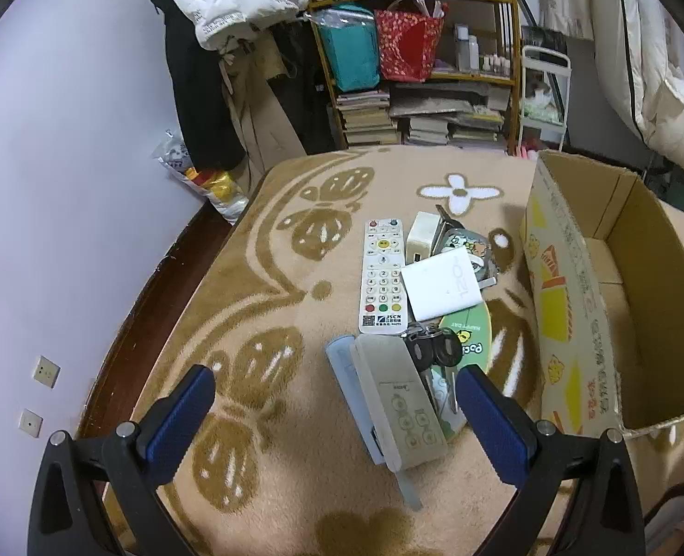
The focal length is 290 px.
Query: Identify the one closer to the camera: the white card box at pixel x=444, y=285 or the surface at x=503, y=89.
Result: the white card box at pixel x=444, y=285
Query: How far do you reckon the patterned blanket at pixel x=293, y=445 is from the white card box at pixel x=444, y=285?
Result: roughly 18.6 centimetres
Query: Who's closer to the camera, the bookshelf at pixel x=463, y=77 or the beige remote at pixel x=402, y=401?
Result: the beige remote
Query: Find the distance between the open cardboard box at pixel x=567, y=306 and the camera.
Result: roughly 16.1 centimetres
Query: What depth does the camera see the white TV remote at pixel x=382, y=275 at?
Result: roughly 27.0 centimetres
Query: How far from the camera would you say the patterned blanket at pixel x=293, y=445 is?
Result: roughly 20.6 centimetres
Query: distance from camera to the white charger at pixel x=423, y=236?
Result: roughly 25.7 centimetres
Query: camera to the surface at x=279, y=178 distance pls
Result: roughly 50.4 centimetres
